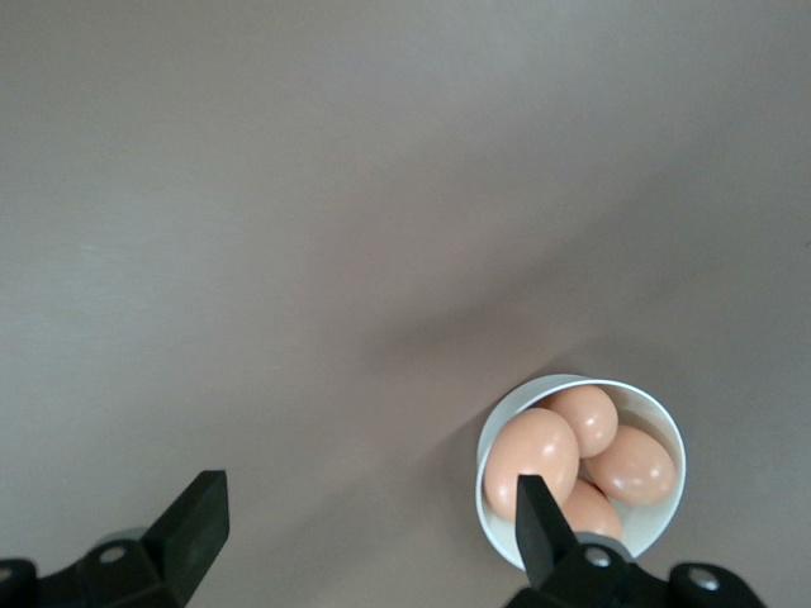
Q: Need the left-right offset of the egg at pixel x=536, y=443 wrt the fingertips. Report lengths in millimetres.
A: 75 mm to the right.
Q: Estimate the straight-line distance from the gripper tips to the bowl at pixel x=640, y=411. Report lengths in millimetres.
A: 179 mm.
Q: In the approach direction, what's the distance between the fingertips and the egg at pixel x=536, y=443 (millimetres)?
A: 75 mm.
